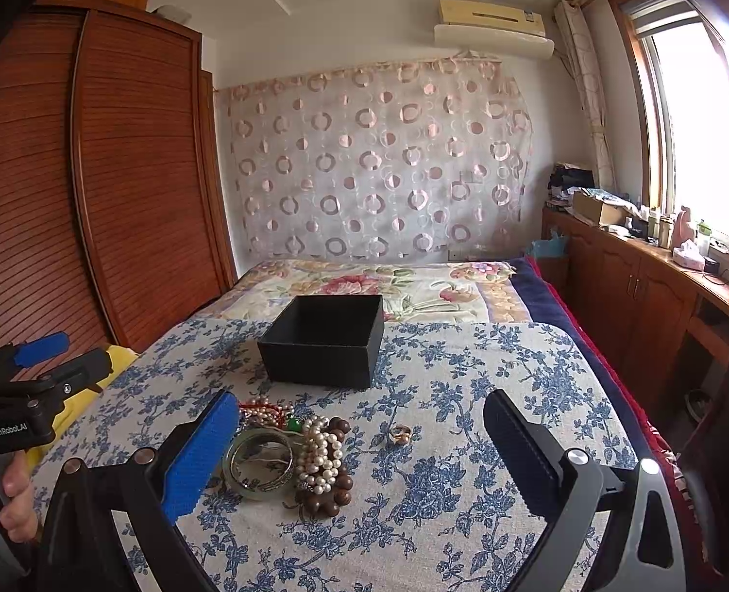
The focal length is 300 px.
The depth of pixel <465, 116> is 173cm.
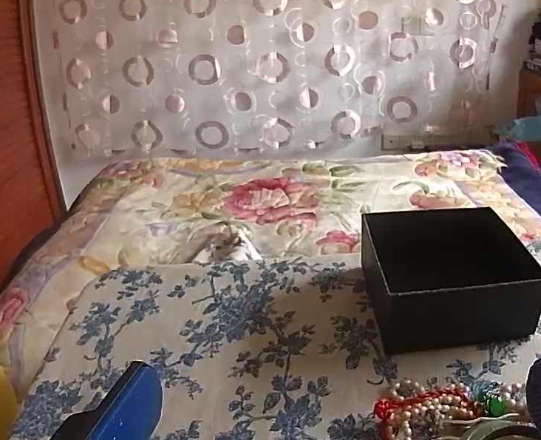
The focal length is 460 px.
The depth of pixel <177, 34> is 198cm.
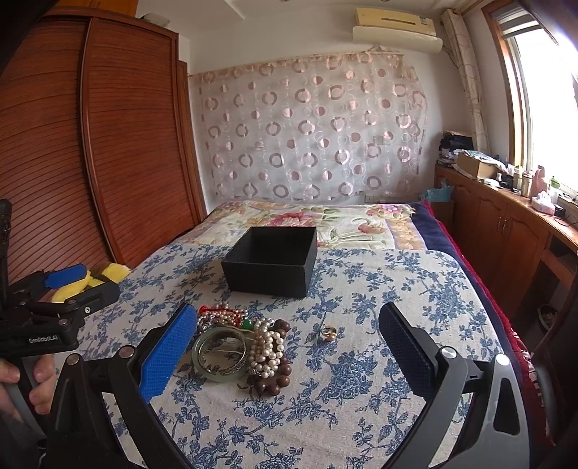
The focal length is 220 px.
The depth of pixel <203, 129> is 205cm.
